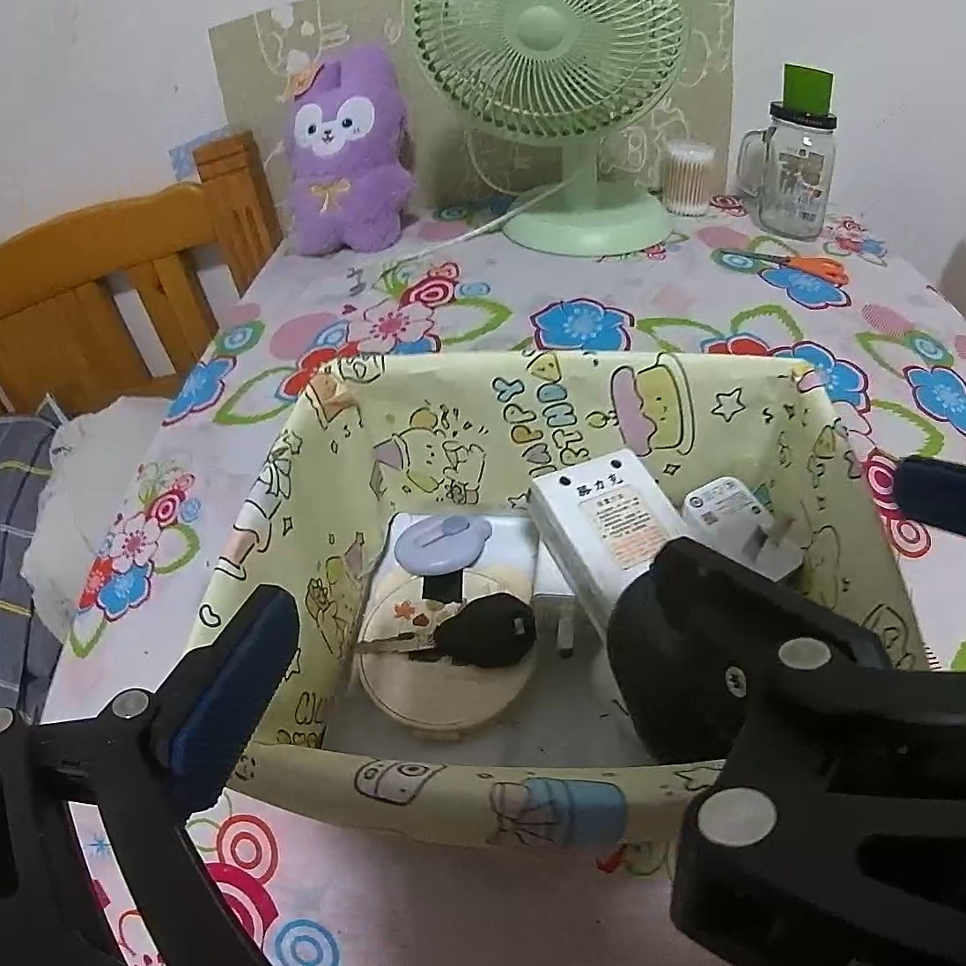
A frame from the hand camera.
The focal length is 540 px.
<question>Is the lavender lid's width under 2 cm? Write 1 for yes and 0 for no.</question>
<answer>0</answer>
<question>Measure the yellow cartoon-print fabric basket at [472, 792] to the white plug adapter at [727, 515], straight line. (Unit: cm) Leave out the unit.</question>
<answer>13.3</answer>
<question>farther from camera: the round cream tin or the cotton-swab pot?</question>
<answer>cotton-swab pot</answer>
